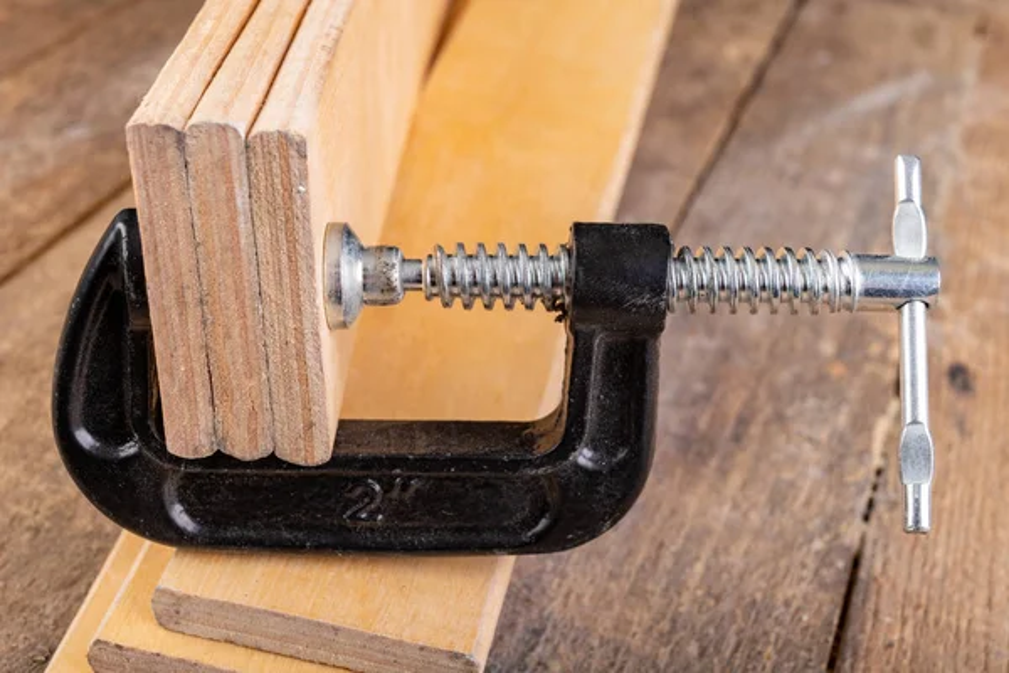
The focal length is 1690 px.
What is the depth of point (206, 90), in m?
0.216
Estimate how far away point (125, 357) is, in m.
0.236
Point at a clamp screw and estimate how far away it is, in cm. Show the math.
Location: (692, 291)
Edge pixels: (323, 261), (924, 317)
Apparent size = √((924 − 323)² + (317 − 261)²) = 604 px
True size ≈ 8.4 cm
Distance = focal length × true size / apparent size = 1690 × 8.4 / 604 = 23.5 cm
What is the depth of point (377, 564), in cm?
24.5
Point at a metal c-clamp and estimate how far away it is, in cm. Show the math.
Location: (436, 455)
Edge pixels: (66, 455), (920, 320)
Apparent size = √((920 − 66)² + (455 − 320)²) = 865 px
True size ≈ 12.2 cm
Distance = focal length × true size / apparent size = 1690 × 12.2 / 865 = 23.8 cm
